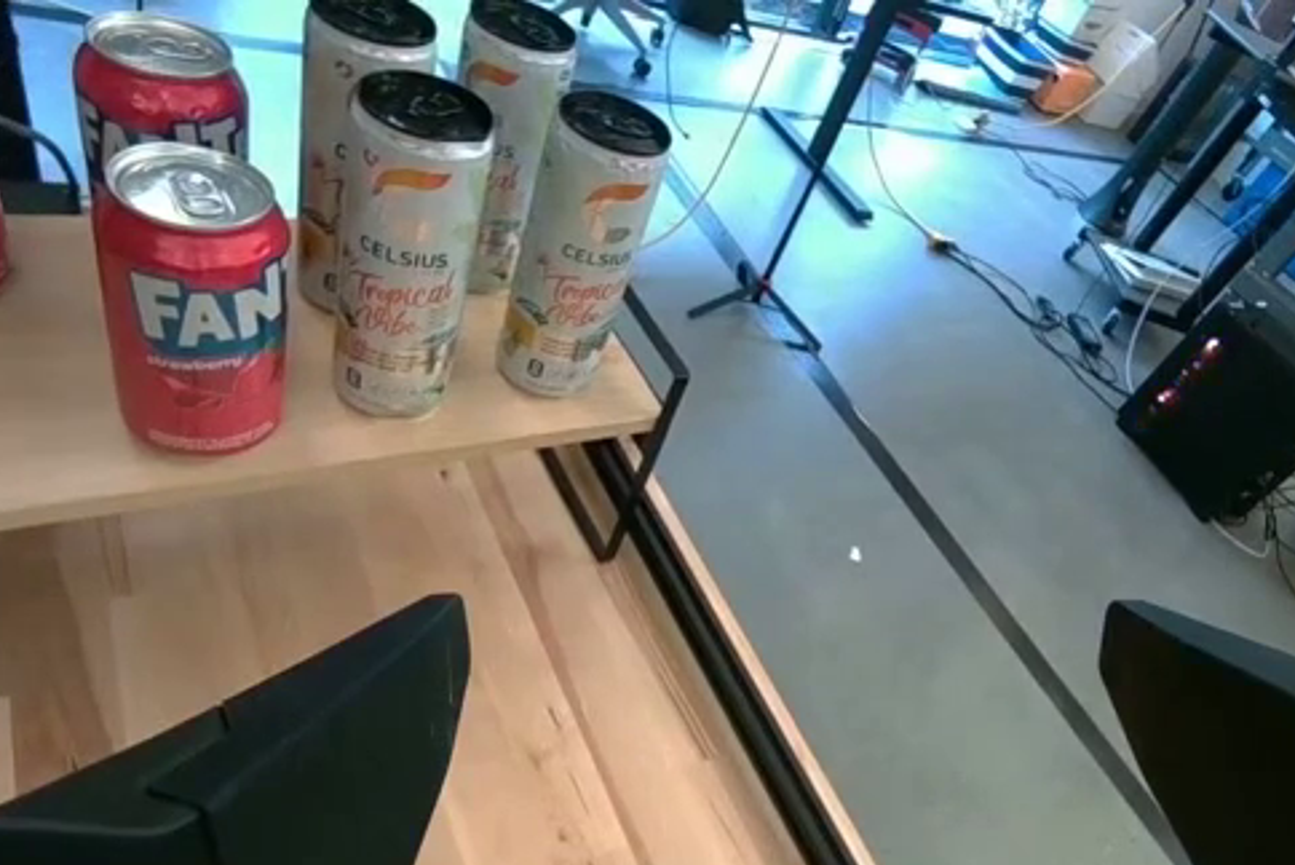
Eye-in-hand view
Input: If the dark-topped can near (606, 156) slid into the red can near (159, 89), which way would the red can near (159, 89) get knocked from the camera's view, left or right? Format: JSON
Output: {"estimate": "left"}
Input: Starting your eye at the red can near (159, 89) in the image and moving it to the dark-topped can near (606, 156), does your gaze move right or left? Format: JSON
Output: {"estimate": "right"}
